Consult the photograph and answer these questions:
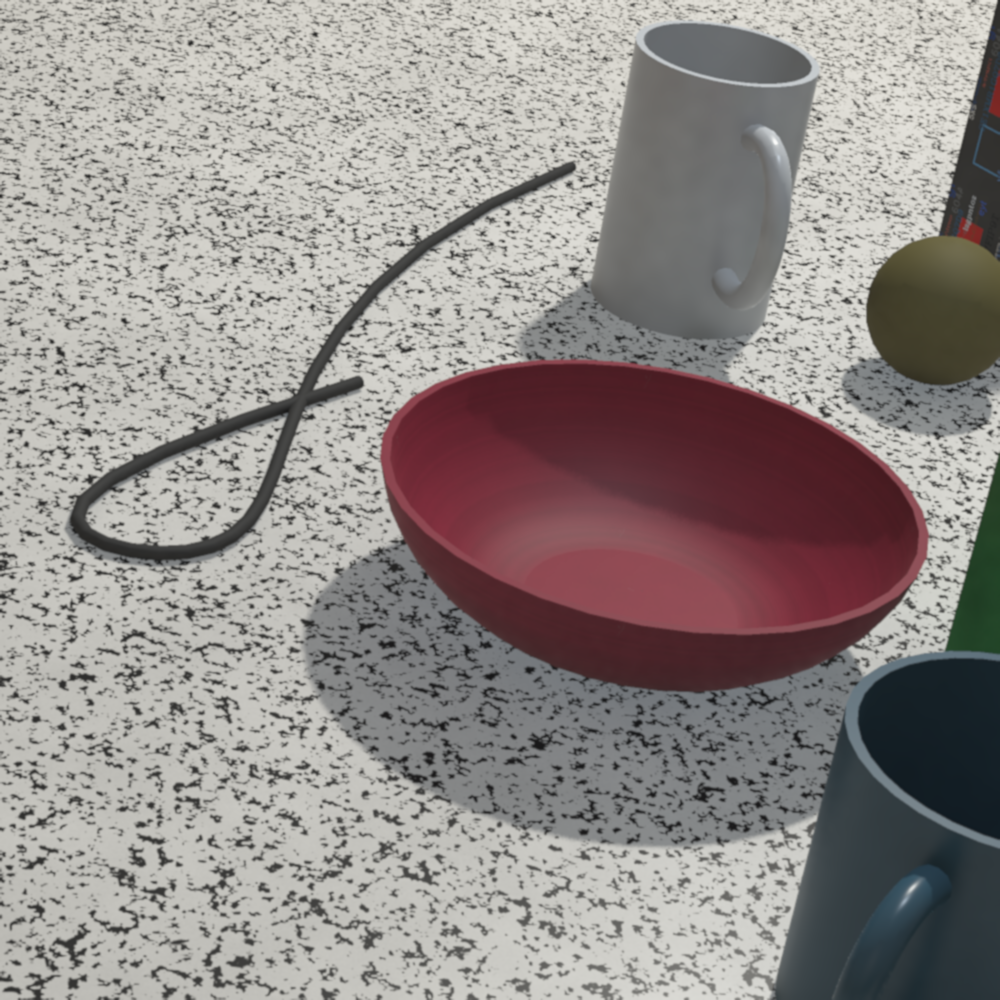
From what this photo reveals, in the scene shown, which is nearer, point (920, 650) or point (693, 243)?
point (920, 650)

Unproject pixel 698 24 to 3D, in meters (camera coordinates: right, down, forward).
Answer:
(0.077, -0.185, 1.000)

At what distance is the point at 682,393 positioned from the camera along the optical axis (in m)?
0.85

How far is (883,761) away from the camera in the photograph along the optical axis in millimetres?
651

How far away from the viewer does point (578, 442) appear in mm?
848

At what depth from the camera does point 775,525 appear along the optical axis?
83.3 cm

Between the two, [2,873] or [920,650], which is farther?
[920,650]

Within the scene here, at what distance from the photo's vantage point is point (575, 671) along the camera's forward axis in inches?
29.14

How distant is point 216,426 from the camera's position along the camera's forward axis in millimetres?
860

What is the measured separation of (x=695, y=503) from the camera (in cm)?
84.4

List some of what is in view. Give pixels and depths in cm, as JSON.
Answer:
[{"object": "bowl", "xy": [649, 521], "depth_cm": 84.1}]

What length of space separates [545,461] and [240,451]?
10.2 cm

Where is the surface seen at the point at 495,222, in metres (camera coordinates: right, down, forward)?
(-0.002, -0.115, 1.064)

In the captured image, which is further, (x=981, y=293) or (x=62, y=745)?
(x=981, y=293)

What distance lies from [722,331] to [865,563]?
0.21 m

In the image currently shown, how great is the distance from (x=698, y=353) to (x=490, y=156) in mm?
193

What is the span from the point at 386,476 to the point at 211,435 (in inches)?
4.66

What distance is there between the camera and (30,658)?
73.0cm
